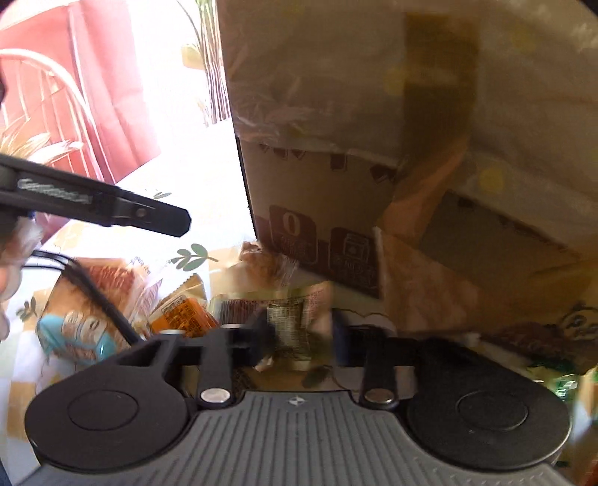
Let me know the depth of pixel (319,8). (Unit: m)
0.080
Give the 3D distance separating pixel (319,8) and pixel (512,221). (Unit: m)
0.117
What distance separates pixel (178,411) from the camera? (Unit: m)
0.048
